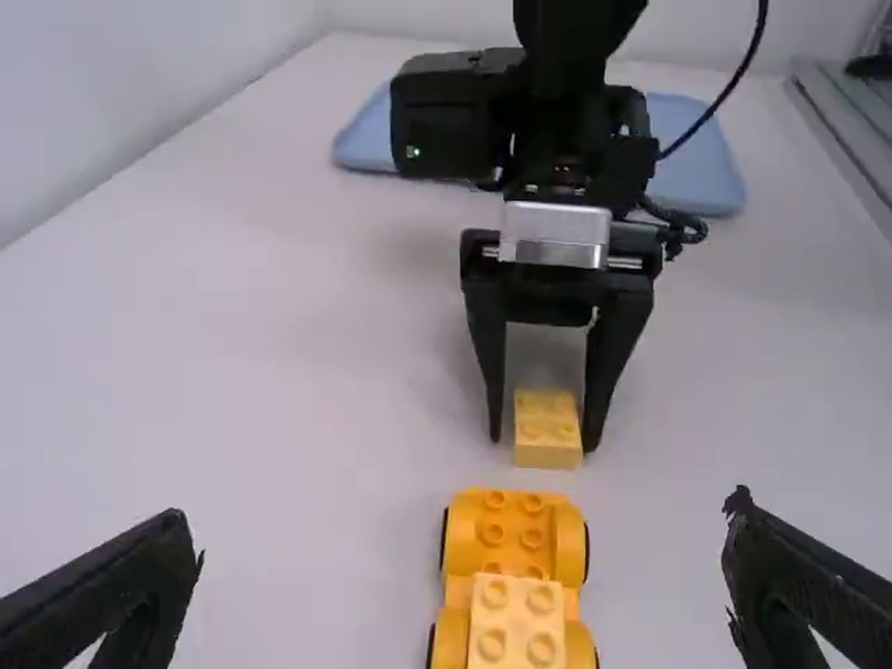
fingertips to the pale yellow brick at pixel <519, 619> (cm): 11.0
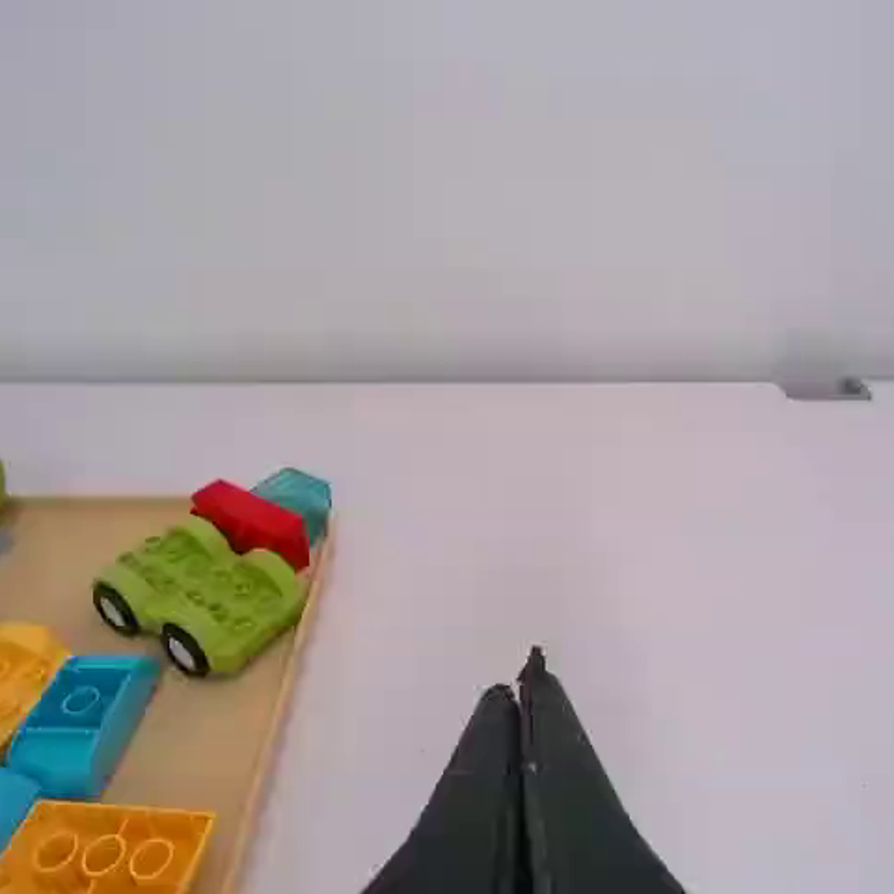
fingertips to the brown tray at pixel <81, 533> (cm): 39.9
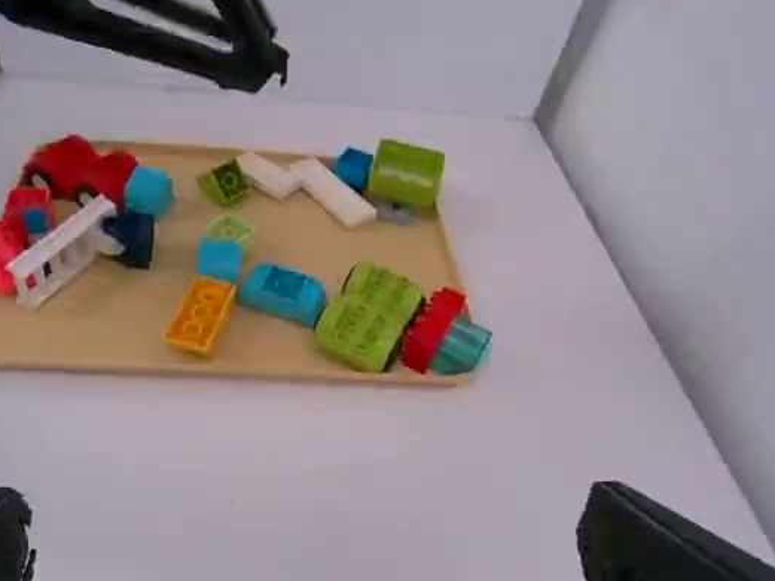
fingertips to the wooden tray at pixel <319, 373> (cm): 31.8
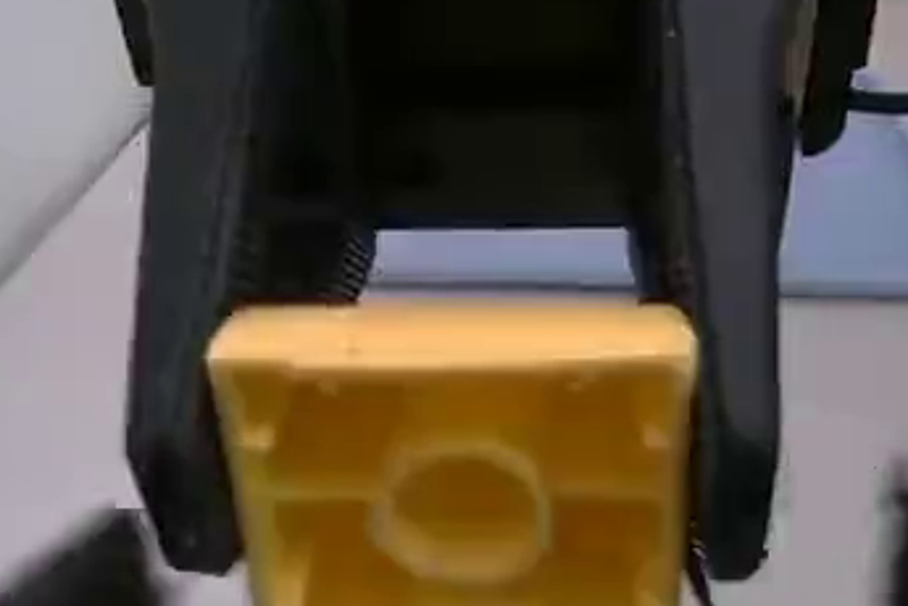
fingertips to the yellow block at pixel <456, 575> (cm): 2.6
